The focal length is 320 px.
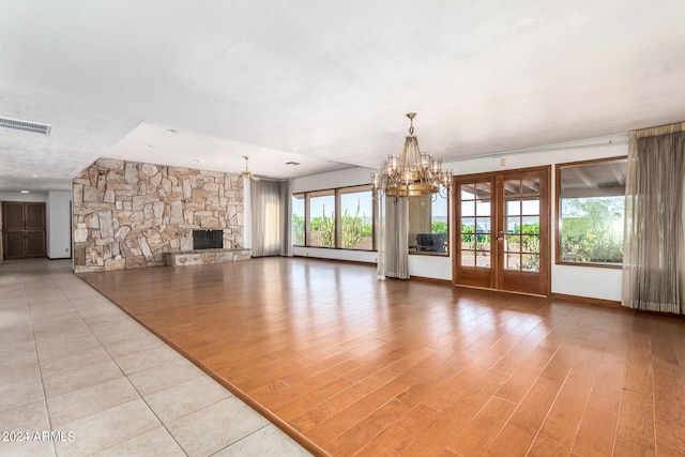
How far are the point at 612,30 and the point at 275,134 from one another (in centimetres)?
379

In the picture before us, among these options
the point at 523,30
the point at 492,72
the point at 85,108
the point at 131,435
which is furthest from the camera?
the point at 85,108

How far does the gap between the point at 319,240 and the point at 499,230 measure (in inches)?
256

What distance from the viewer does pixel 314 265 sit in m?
9.30

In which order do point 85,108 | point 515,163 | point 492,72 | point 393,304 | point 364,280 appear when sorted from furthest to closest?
point 364,280 → point 515,163 → point 393,304 → point 85,108 → point 492,72

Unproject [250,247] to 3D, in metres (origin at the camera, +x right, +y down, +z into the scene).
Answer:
(-3.23, 0.68, 11.33)

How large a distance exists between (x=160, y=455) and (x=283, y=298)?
139 inches

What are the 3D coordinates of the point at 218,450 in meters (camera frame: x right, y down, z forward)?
(-0.67, 1.20, 1.74)

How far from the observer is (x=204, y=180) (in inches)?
396

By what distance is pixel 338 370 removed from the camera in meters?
2.67

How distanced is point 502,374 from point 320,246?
28.9 ft

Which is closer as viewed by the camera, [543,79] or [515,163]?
[543,79]

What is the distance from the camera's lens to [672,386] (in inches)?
95.0

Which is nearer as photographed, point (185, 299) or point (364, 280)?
point (185, 299)

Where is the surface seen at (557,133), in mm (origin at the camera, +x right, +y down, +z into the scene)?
(3120, -1385, 4660)

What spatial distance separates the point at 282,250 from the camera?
12141mm

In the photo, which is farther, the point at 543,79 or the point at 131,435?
the point at 543,79

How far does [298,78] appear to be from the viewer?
296 cm

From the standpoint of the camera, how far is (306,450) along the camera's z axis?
177cm

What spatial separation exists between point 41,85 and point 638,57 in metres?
5.29

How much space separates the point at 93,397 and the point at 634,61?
16.2ft

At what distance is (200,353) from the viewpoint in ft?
9.80

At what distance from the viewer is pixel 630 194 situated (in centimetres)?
460
